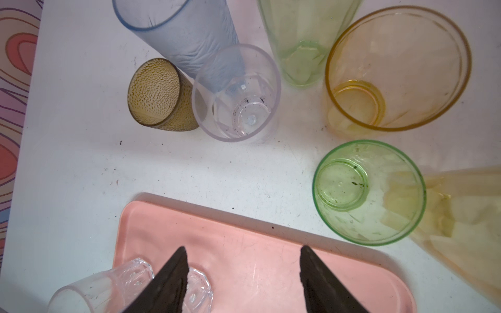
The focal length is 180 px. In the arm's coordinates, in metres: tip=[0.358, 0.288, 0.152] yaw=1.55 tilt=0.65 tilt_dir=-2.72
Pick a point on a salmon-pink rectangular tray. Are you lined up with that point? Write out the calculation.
Salmon-pink rectangular tray: pixel (249, 262)
Going straight down, the gripper lands at: (272, 210)
Gap right in the picture: about -0.030 m
Gap up in the picture: about -0.063 m
Picture right, in the arm's axes = (cos(yaw), sin(yaw)) = (cos(1.55), sin(1.55)) = (0.021, 1.000)
Picture up, in the arm's axes = (-sin(yaw), cos(yaw)) = (-1.000, 0.021)
Move = gap right * picture right + gap up * picture up = -0.030 * (0.021, 1.000) + (-0.063) * (-1.000, 0.021) = (0.062, -0.031) m
New position = tip + move = (0.358, 0.288) + (0.062, -0.031) = (0.420, 0.257) m
Distance to move = sqrt(0.062^2 + (-0.031)^2) = 0.069 m
Lined up (within 0.02 m)? 0.069 >= 0.02, so no
